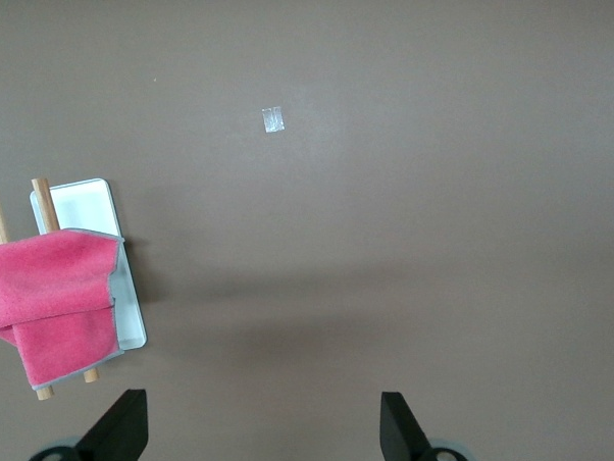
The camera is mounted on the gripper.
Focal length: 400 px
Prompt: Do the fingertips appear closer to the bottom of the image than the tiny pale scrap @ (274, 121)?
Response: Yes.

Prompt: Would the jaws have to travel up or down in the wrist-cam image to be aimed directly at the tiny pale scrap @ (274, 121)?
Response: Up in the wrist-cam view.

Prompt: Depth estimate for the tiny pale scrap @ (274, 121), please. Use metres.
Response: I'd estimate 0.52 m.

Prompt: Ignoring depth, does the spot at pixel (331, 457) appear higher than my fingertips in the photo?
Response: No.

